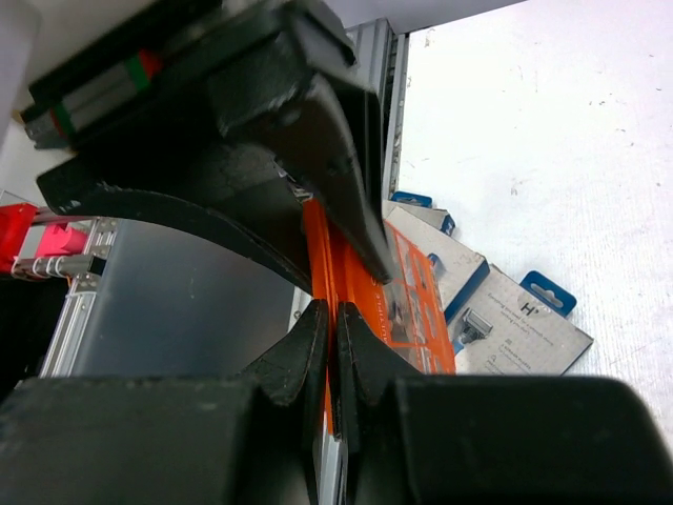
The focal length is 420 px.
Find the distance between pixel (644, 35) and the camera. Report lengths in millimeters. The depth is 457 mm.
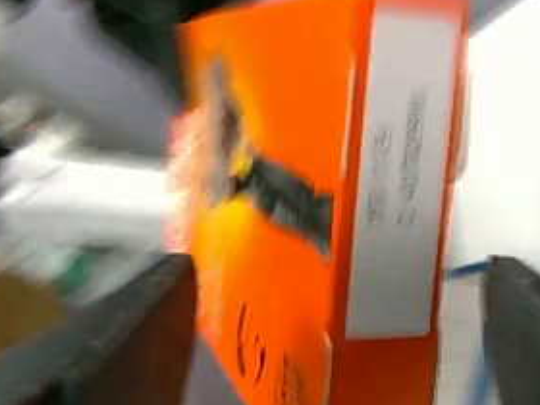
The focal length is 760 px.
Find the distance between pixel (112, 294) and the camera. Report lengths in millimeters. The depth is 119 mm.
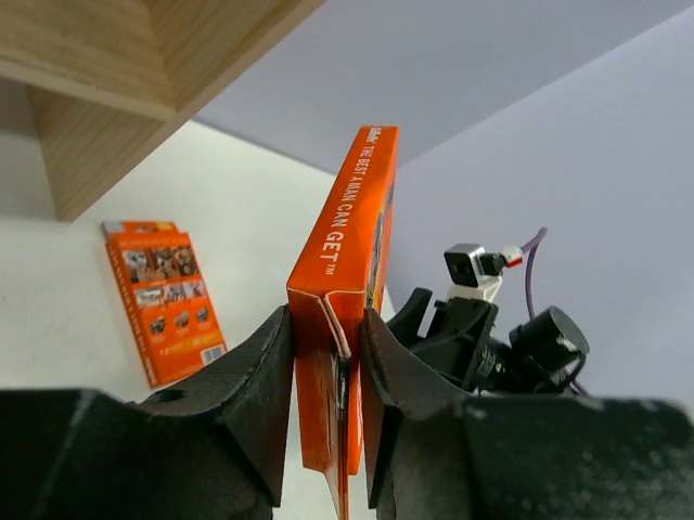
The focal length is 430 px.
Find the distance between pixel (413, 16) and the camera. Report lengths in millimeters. The depth is 612 mm.
